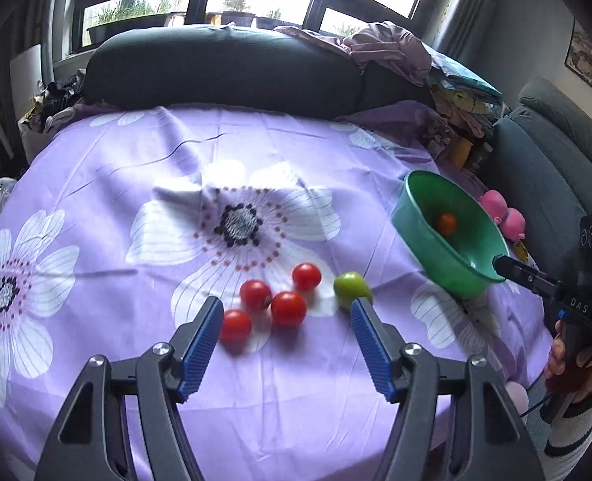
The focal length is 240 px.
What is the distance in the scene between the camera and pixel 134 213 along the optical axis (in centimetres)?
20.5

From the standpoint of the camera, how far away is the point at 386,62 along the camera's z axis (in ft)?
1.733

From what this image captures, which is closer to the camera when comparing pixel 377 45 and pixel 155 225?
pixel 155 225

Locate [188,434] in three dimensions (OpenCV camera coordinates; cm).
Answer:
(-6.8, 12.4, 10.4)

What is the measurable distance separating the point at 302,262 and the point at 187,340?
178 millimetres

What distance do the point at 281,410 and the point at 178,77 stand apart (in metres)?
0.626

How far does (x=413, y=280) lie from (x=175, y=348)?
0.229 meters

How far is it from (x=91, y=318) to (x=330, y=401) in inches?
8.04

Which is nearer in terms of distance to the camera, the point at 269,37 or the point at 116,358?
the point at 116,358

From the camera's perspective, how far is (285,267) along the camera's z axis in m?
0.242

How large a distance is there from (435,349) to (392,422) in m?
0.091

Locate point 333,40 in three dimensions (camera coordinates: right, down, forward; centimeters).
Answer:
(12.0, -61.3, 54.5)

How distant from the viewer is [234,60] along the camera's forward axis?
0.434 meters

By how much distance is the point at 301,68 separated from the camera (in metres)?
0.488

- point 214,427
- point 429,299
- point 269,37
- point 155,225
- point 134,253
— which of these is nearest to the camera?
point 214,427

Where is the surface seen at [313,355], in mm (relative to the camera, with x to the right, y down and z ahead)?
(15, 98, 189)

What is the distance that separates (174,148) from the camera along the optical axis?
314 mm

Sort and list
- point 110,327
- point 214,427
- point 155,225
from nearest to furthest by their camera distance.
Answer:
point 214,427 → point 110,327 → point 155,225

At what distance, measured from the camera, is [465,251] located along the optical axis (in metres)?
0.333

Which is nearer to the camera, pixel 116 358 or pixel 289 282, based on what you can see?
pixel 116 358

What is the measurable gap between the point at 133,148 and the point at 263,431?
16.09 inches

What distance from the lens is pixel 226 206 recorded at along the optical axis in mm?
245

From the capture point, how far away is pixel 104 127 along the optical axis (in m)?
0.323
